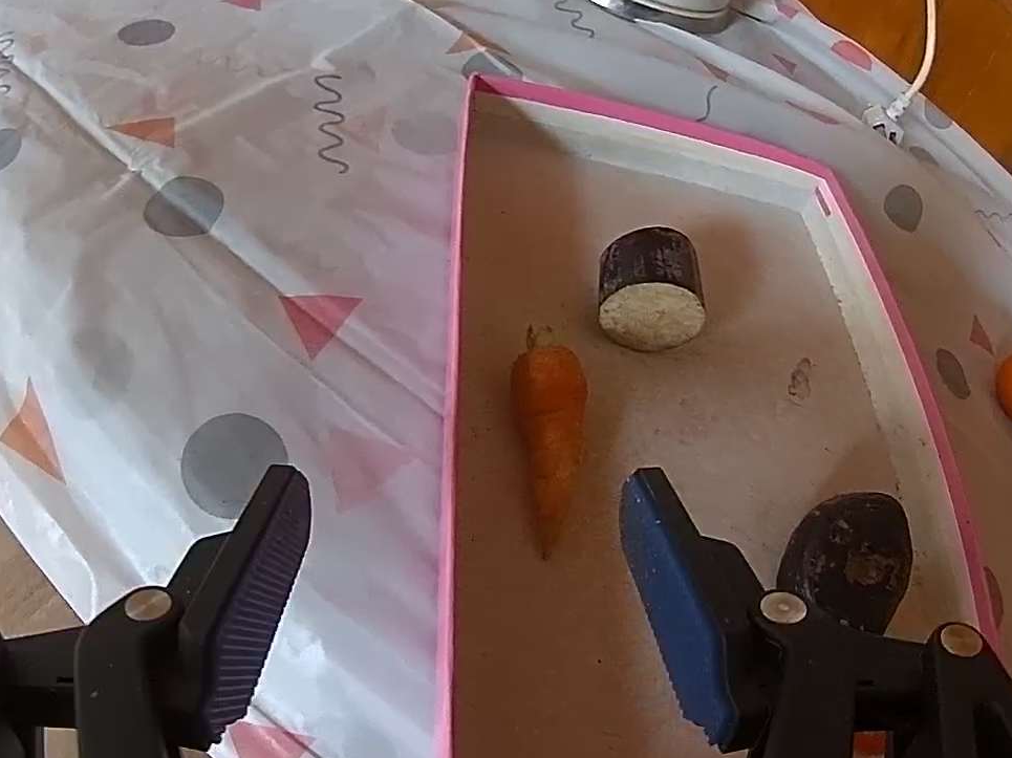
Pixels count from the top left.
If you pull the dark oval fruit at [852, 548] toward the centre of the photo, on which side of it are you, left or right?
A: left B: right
A

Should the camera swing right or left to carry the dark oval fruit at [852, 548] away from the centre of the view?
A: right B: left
B

